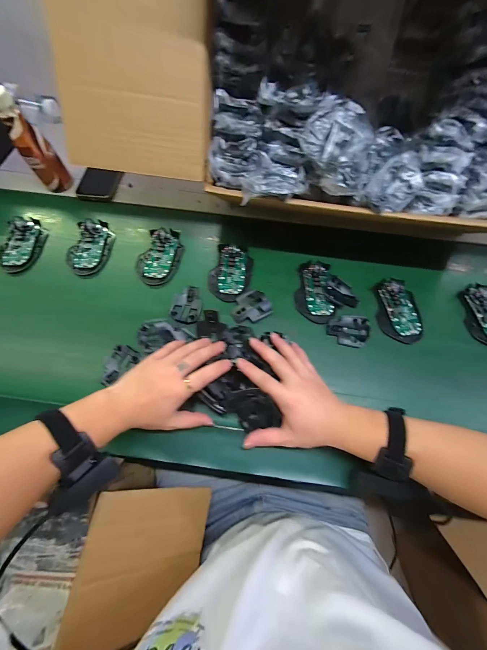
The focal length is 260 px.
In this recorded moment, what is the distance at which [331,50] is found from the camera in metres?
0.358

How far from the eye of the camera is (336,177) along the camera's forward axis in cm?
36.7

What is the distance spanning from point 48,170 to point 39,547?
616 millimetres

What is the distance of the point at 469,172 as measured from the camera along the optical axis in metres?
0.370

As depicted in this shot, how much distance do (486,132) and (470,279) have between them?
22.9 centimetres

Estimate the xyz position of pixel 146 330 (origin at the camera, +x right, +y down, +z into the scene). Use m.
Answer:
(-0.155, 0.010, 0.415)

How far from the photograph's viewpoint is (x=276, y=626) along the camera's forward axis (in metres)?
0.213

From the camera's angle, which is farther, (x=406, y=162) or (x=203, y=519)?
(x=203, y=519)

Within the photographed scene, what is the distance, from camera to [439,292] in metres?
0.503

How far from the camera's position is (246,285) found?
1.502 ft

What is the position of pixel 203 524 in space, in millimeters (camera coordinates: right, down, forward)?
(-62, 306, 398)

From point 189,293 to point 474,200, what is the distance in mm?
453

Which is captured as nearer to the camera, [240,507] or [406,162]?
[406,162]

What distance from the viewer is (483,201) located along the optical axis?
0.377 metres

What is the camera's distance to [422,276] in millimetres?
539

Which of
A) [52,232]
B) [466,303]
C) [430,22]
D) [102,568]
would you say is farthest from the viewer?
[52,232]

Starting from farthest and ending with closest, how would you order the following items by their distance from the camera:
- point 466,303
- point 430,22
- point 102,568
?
point 466,303, point 430,22, point 102,568

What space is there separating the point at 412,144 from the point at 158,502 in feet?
2.075

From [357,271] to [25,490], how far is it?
27.01 inches

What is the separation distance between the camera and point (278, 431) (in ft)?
1.130

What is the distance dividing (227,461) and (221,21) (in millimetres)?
568

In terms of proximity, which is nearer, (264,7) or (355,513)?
(264,7)

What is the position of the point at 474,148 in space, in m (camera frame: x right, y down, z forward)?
(0.323, -0.247, 0.361)
